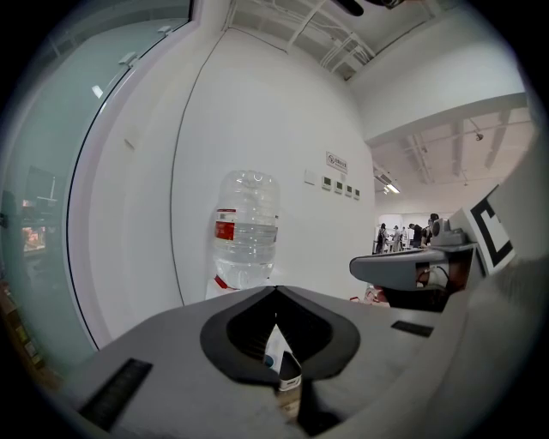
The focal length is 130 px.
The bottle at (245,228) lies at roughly 42 cm from the camera.
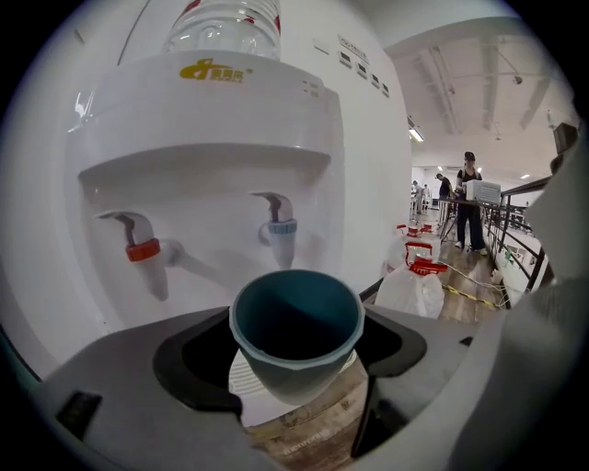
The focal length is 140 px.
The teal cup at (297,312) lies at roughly 10 cm from the camera.
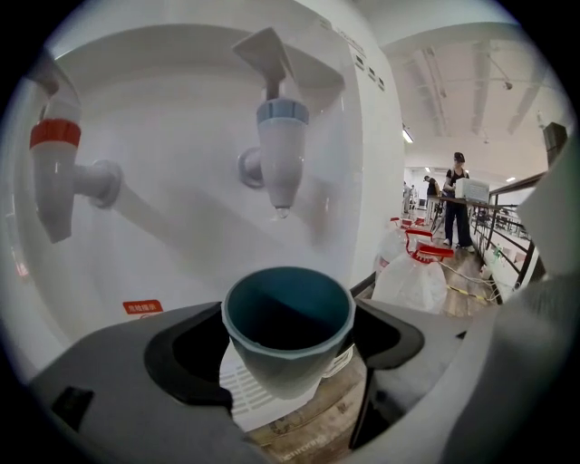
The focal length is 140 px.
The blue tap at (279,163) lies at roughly 6 cm from the camera.
